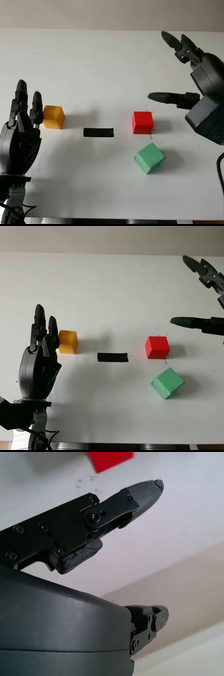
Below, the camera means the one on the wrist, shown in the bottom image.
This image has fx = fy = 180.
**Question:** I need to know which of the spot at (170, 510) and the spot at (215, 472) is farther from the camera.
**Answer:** Depth comparison of the spot at (170, 510) and the spot at (215, 472): the farther is the spot at (170, 510).

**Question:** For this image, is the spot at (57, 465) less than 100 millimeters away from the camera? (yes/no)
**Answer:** No

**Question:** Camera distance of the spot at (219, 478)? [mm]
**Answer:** Along the camera's viewing axis, the spot at (219, 478) is 347 millimeters out.

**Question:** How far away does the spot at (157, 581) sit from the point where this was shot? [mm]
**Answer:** Looking through the camera, the spot at (157, 581) is about 586 millimeters away.

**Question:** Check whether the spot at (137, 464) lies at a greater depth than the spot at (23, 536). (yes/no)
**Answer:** Yes

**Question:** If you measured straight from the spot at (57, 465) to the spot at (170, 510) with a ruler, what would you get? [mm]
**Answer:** In the real scene, the spot at (57, 465) and the spot at (170, 510) are separated by 243 millimeters, point to point.

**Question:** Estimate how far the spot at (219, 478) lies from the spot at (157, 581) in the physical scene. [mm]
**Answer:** The vector from the spot at (157, 581) to the spot at (219, 478) has a length of 332 millimeters.

